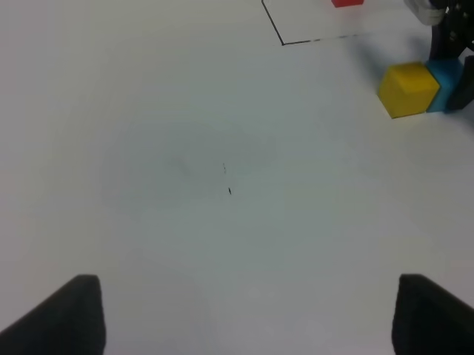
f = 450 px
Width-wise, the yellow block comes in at 5.9 cm.
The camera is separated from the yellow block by 44.4 cm.
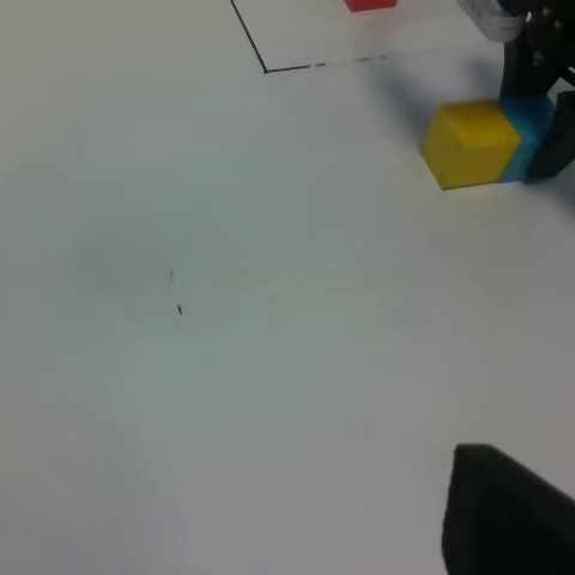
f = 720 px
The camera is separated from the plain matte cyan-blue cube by 45.7 cm.
